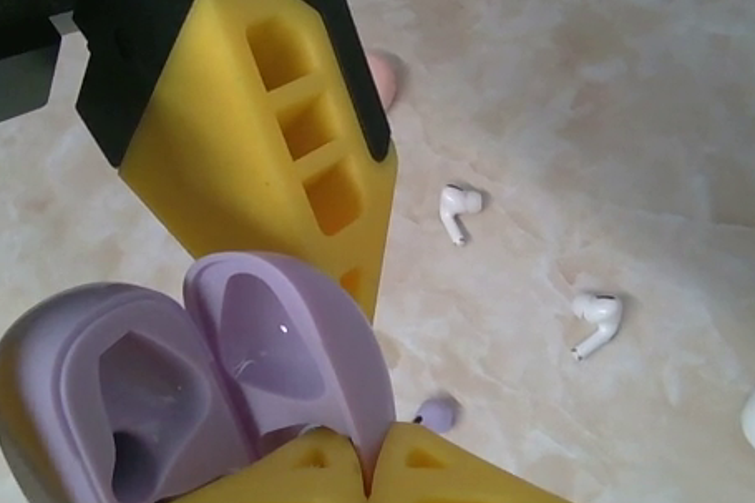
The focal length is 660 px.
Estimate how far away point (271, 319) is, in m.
0.084
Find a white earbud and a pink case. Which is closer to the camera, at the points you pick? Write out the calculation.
White earbud: pixel (457, 201), depth ≈ 34.3 cm
Pink case: pixel (131, 399), depth ≈ 8.4 cm
Depths: 8.4 < 34.3
Closer to the camera: pink case
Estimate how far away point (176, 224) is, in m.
0.123
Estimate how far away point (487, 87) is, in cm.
38.2
